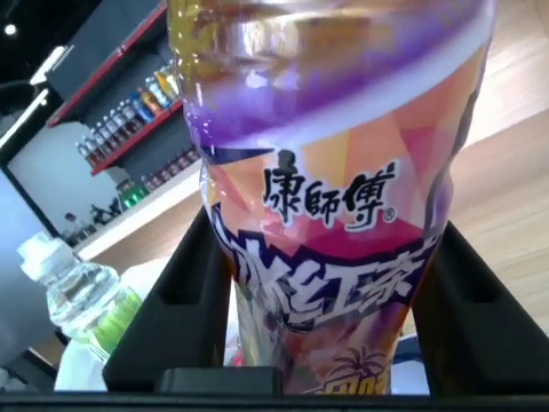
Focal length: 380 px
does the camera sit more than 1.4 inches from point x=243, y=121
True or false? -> True
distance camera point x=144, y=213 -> 20.9 inches
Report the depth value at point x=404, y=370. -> 7.4 inches
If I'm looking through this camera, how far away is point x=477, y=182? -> 15.1 inches
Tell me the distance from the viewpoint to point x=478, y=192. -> 14.6 inches
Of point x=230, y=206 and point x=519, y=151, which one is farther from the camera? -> Point x=519, y=151
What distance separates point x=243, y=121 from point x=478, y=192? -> 14.7 inches
